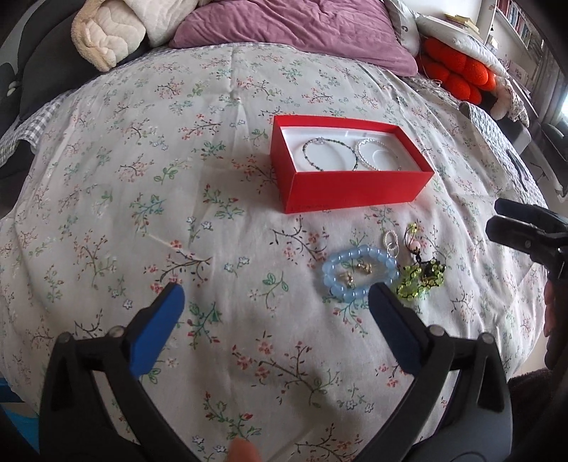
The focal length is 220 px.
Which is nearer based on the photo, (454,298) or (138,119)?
(454,298)

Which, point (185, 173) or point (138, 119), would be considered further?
point (138, 119)

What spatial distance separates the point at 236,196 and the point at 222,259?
71 mm

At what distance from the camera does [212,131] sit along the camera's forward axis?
0.879 ft

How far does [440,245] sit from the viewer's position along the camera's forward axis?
213mm

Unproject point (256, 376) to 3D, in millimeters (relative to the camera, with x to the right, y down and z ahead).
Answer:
(-13, 112, 131)

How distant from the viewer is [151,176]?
21.9 cm

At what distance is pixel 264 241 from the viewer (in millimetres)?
196

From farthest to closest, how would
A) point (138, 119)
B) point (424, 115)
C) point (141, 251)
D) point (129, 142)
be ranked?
point (424, 115), point (138, 119), point (129, 142), point (141, 251)

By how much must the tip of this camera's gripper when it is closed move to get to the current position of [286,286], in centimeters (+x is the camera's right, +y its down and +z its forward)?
(1.0, 1.8, 4.7)

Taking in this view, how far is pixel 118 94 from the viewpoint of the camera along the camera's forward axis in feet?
0.994

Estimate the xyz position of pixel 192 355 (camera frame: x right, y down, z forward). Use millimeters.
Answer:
(-62, 100, 136)

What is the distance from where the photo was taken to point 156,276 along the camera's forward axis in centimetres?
16.3

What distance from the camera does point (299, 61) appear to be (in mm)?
368

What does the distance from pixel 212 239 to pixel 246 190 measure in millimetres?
66

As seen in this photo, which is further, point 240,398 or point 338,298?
point 338,298

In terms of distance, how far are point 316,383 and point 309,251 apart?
0.116 metres

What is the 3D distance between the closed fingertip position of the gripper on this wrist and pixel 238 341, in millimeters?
62

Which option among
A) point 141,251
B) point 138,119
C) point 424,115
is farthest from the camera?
point 424,115

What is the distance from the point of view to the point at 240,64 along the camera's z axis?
1.110 feet

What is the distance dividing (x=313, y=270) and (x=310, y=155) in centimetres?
11.3

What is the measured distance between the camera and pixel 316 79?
353mm

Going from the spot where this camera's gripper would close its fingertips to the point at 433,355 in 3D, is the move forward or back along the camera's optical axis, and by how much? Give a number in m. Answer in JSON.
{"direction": "back", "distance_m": 0.082}

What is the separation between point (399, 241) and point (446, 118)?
44.5 cm

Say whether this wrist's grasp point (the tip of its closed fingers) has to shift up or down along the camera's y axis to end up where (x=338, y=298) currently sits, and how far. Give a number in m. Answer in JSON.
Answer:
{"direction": "down", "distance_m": 0.030}

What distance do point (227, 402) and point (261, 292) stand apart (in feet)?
0.313

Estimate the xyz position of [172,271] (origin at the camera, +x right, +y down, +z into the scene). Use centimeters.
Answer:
(-8.6, 4.0, 16.7)
